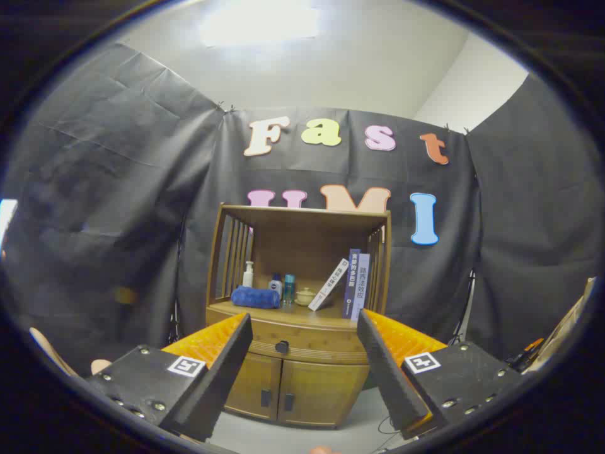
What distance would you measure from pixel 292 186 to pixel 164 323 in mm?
1031

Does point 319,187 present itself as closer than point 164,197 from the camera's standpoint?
No

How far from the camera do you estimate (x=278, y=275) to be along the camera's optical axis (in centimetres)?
87.7

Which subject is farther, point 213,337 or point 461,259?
point 461,259

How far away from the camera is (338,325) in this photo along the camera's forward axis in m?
0.545

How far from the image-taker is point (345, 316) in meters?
0.615

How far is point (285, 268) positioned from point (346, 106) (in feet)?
4.899

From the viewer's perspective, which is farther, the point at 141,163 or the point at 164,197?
the point at 164,197

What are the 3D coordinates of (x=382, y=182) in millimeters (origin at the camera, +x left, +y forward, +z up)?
(-423, 1012, 273)

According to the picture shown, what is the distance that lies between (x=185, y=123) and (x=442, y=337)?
201.0cm

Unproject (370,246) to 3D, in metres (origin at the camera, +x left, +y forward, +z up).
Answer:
(-0.279, 0.817, -0.089)

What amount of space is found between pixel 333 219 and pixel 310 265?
0.321m

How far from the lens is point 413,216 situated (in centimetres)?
94.4

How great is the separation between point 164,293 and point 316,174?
3.403 ft

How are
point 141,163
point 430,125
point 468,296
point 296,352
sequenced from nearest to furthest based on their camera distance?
point 296,352, point 141,163, point 468,296, point 430,125

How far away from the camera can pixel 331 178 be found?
1049 mm

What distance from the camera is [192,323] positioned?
0.849 m

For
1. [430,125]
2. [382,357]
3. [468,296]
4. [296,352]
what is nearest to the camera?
[382,357]

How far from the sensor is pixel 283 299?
33.32 inches

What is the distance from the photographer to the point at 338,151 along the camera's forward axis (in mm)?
1102

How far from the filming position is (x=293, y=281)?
828 mm

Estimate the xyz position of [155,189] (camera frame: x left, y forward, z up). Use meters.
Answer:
(0.674, 0.757, 0.205)

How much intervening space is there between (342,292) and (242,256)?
0.471 metres
